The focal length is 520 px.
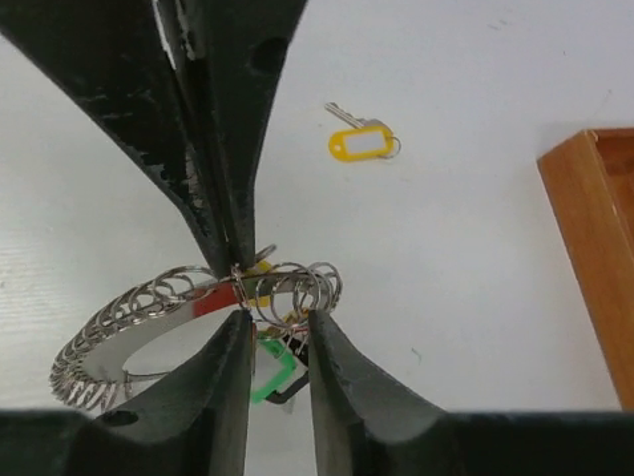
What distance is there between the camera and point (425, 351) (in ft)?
1.08

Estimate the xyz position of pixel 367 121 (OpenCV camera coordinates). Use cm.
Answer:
(3.6, -8.3, 37.7)

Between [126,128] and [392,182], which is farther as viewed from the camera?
[392,182]

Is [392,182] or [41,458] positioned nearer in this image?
[41,458]

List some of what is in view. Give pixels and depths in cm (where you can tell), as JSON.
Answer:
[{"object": "yellow-tagged key", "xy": [360, 142], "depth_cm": 36.6}, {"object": "green tag", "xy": [271, 368]}]

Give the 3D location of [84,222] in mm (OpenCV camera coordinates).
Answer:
(-133, -9, 290)

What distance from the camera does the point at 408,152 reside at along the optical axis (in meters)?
0.38

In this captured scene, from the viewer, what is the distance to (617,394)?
1.196 ft

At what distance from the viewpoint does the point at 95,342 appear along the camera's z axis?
176mm

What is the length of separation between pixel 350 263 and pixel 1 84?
0.783 feet

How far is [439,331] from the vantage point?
33.8 cm

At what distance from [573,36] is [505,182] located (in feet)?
0.61

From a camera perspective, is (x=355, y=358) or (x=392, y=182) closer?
(x=355, y=358)

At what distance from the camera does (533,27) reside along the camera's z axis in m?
0.47

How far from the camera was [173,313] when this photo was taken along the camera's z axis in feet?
0.53

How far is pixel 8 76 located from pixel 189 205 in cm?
25.9

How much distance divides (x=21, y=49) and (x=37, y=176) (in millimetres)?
252

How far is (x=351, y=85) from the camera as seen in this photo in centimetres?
38.5
